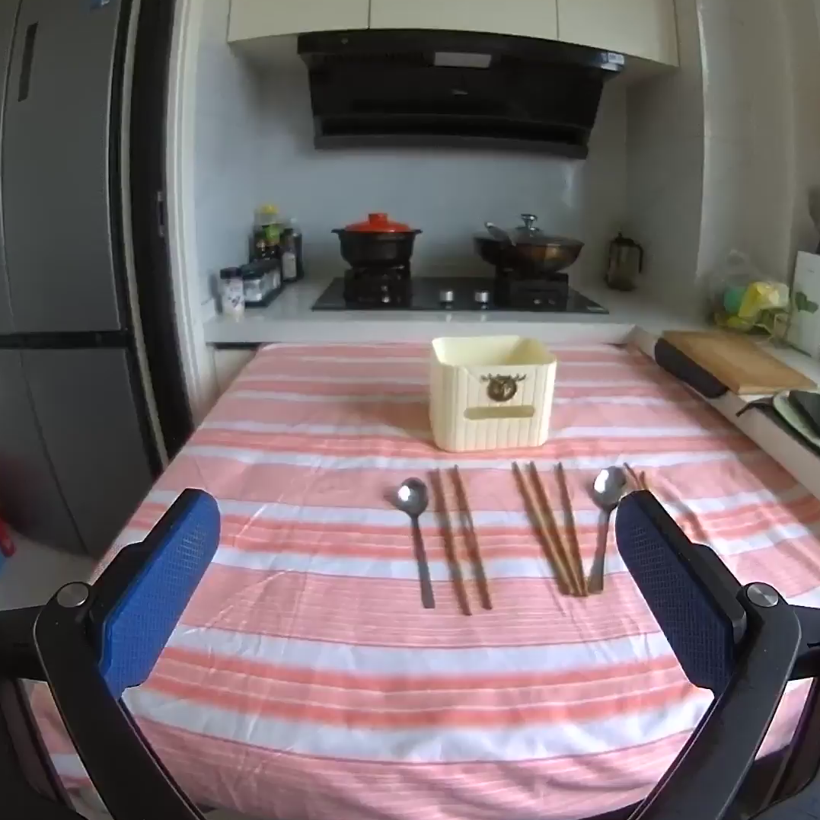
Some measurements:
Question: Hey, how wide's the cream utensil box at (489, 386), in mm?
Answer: 166 millimetres

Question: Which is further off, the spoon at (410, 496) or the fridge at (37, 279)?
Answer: the fridge

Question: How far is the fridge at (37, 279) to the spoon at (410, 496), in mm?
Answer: 1109 millimetres

